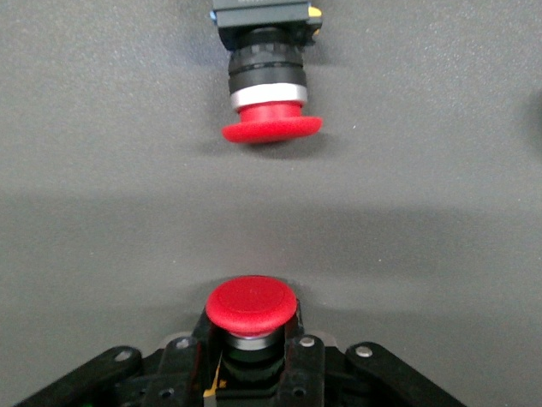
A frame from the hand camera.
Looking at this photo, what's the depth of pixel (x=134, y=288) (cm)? About 16.3 cm from the camera.
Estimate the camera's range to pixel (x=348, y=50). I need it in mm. Looks like 142 mm.
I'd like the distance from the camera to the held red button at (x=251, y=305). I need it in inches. Estimated at 5.4 in.
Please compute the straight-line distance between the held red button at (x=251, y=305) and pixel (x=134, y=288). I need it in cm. Just about 6.5 cm.
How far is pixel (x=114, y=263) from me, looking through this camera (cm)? Close to 16.1 cm.
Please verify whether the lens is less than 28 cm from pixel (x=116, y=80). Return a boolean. True
